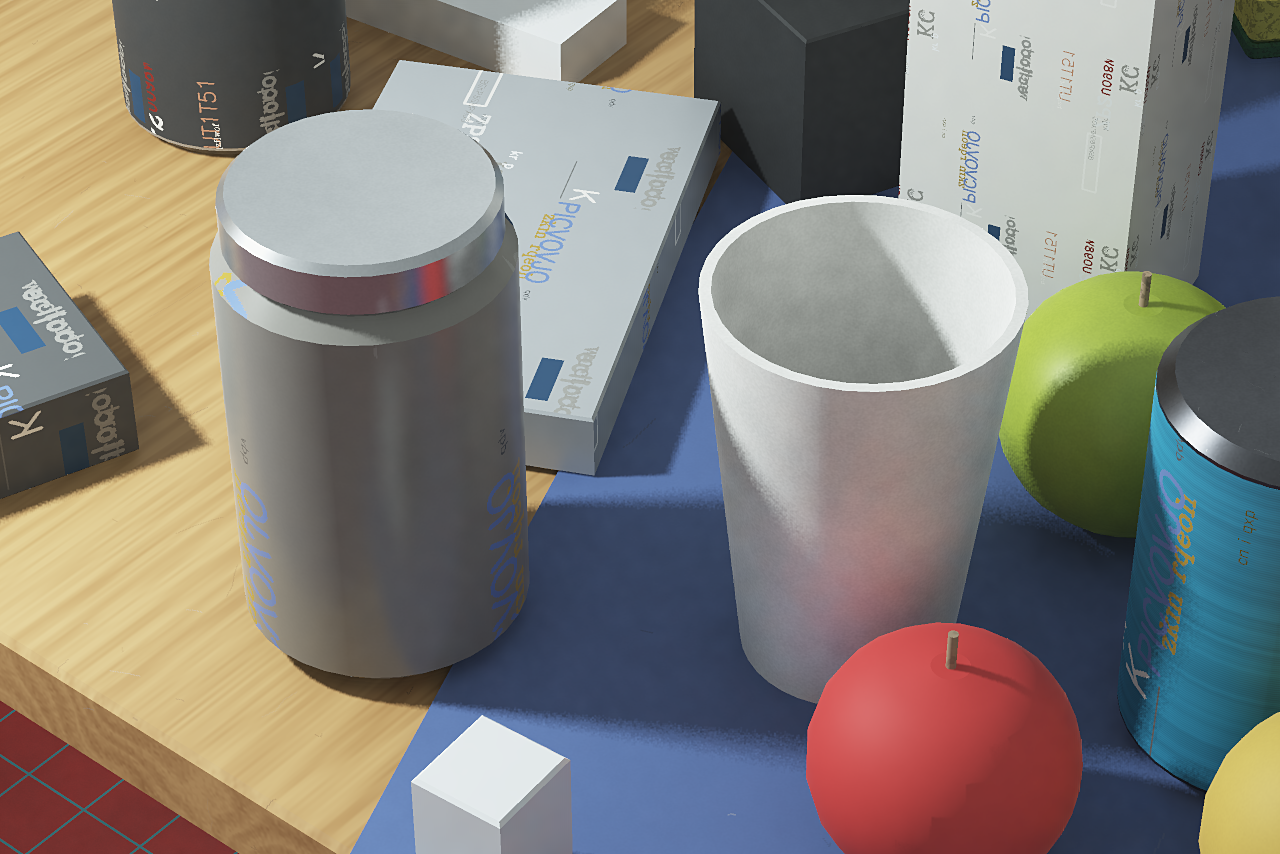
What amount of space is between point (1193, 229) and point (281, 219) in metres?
0.309

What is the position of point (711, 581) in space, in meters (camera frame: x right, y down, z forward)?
(0.019, 0.042, 0.864)

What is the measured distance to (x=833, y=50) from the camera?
3.152 feet

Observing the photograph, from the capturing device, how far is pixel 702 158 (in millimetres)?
992

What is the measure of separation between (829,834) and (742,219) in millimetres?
281

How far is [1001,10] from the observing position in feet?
2.818

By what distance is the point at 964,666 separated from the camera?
0.749 meters

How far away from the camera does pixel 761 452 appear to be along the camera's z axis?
77.3 centimetres

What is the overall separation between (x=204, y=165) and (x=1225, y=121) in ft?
1.081

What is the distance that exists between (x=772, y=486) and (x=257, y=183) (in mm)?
145

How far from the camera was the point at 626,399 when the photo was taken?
3.036 feet

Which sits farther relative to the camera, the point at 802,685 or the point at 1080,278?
the point at 1080,278

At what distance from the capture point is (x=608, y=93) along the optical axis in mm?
1012

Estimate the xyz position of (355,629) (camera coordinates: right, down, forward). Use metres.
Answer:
(-0.073, 0.052, 0.816)

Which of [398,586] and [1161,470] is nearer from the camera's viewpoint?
[1161,470]

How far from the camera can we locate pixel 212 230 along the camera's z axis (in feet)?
3.262

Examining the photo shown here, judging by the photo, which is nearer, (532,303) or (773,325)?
(773,325)
